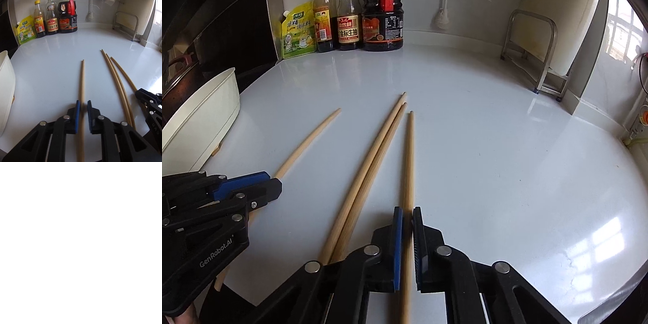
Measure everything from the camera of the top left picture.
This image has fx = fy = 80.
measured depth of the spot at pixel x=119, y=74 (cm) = 17
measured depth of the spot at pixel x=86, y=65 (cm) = 19
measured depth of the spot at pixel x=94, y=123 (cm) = 7
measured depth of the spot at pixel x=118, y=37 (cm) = 33
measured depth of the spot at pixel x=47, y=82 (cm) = 16
